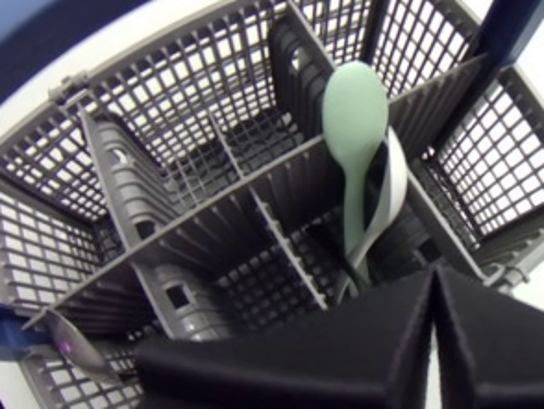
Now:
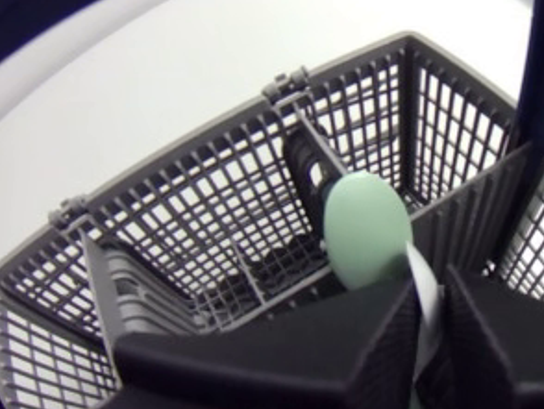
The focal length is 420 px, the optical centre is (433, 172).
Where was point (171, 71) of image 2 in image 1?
out of view
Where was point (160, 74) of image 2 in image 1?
out of view
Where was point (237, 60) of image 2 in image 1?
out of view
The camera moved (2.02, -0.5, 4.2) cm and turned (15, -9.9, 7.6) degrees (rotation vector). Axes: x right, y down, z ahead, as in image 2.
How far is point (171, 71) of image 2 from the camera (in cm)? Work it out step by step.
Match in image 1: out of view, so can't triangulate
Estimated depth ≈ 32.7 cm
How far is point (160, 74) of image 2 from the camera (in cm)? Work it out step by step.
Match in image 1: out of view, so can't triangulate
Estimated depth ≈ 32.4 cm
